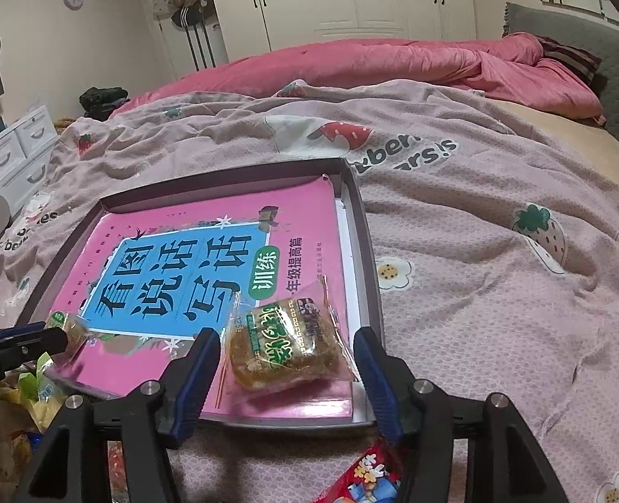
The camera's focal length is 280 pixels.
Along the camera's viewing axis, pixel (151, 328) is 6.5 inches out.
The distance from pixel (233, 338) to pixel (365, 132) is 10.1 inches.
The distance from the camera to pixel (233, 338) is 5.3 inches.
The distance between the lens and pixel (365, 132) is 11.2 inches.
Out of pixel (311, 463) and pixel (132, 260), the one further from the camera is pixel (132, 260).
